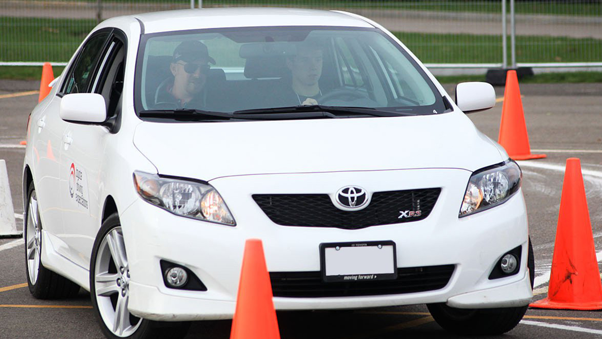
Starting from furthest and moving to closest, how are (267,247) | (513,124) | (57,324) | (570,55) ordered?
1. (570,55)
2. (513,124)
3. (57,324)
4. (267,247)

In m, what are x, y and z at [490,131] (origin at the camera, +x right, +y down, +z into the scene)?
(2.25, -0.45, 28.16)

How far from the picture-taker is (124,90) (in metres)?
12.0

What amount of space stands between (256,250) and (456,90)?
4.80 m

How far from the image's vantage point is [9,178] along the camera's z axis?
22.7 metres

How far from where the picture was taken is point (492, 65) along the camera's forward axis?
38266mm

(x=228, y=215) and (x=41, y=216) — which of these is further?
(x=41, y=216)

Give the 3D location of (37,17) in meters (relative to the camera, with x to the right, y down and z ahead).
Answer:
(-4.46, -2.57, 40.09)

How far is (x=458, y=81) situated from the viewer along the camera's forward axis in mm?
38269

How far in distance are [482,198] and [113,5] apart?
2918 centimetres

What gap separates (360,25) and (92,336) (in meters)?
2.65

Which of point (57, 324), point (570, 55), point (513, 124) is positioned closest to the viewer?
point (57, 324)

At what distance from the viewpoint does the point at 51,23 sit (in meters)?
40.1

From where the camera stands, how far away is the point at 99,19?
129 feet

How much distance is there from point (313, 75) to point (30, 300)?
7.70 ft

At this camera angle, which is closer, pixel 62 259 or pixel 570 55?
pixel 62 259

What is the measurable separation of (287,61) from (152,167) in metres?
2.11

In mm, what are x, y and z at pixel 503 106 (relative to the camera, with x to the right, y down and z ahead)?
(2066, -636, 24080)

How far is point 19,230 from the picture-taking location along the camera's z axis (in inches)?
700

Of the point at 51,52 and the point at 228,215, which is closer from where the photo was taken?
the point at 228,215

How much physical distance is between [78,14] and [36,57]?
1.38 metres

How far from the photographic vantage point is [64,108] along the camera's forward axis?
38.2ft

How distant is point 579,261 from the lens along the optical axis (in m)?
12.5
